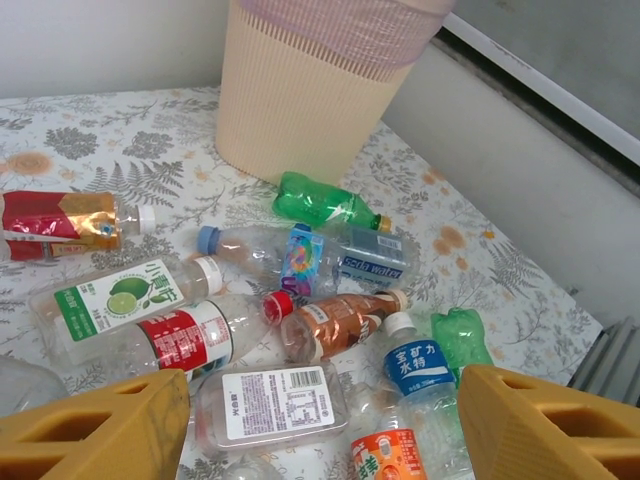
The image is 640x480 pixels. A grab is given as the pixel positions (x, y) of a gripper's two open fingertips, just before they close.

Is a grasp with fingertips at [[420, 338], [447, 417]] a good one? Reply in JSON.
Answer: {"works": true}

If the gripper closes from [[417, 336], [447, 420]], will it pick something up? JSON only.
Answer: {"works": true}

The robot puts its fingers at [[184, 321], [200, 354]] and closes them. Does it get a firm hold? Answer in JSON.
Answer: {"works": false, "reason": "too_narrow"}

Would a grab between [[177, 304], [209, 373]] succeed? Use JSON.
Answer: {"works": true}

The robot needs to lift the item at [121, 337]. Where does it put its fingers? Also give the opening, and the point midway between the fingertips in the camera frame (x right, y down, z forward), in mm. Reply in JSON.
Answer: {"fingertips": [[176, 300], [208, 379]], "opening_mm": 77, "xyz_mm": [-106, 83, 334]}

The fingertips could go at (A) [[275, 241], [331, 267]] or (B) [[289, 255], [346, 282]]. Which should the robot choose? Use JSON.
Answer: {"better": "A", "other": "finger_hits_object"}

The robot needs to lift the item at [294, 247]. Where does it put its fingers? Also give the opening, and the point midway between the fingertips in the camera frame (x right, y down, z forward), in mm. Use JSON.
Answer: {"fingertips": [[275, 241], [330, 268]], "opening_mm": 67, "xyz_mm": [-14, 16, 431]}

